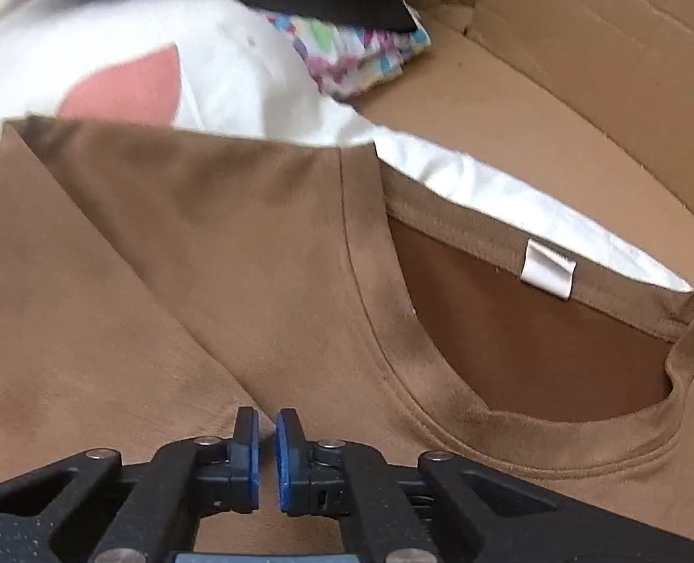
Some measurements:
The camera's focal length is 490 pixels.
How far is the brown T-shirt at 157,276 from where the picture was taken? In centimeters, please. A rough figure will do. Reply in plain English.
Depth: 20 cm.
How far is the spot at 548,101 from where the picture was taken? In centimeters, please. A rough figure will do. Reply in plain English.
Depth: 33 cm.
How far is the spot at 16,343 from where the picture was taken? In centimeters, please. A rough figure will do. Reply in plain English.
Depth: 17 cm.
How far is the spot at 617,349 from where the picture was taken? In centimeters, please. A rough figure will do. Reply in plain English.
Depth: 19 cm.
